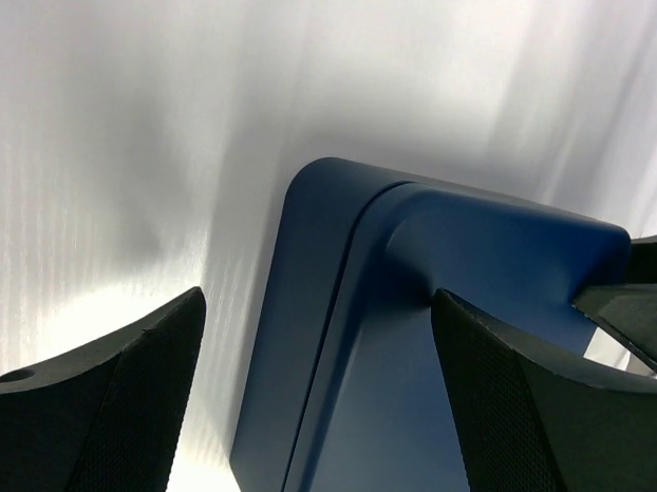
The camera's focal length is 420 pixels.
Operator: Note to self: check how much farther point 603,50 is from the camera than point 148,437. Answer in centimetres. Format: JSON
Robot: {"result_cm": 16.5}
Operator: How far into the scene is point 515,14, counting from the camera? Answer in centimetres. Format: JSON
Robot: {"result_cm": 21.6}
Operator: What's the distance to point 128,162 from the camera position? Answer in centimetres. Format: JSON
Robot: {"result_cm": 14.5}
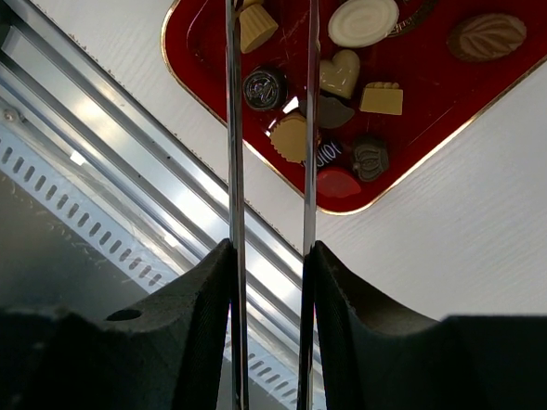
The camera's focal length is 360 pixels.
Operator: How far into the scene is point 84,180, counting from the camera? Answer in centimetres. Format: JSON
Robot: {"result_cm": 28.9}
Operator: What's the distance to point 376,15 from the camera position? Answer in centimetres. Format: JSON
Robot: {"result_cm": 19.4}
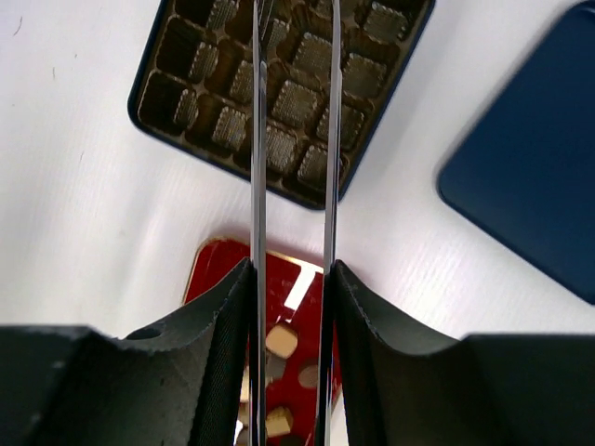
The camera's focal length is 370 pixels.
Operator: How far into the scene is point 204,131, counting from the camera? Answer in centimetres. Format: JSON
Robot: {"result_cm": 31.1}
Operator: What's the distance to point 129,135 from the camera position? Answer in centimetres. Format: JSON
Robot: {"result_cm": 34.2}
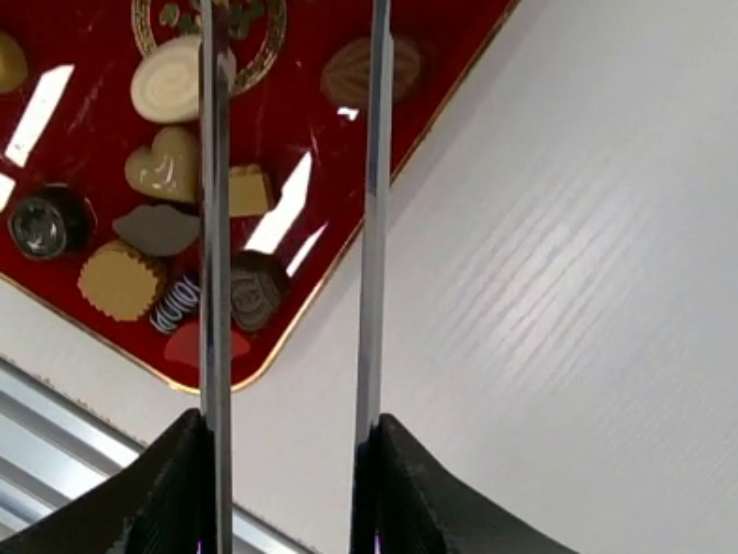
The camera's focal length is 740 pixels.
Operator: How far into the scene is point 214,539, counting from the camera? Answer in centimetres. Format: JSON
Robot: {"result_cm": 12.5}
Operator: What's the distance to point 115,408 from the camera position? Answer in centimetres. Format: JSON
Robot: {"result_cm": 30.0}
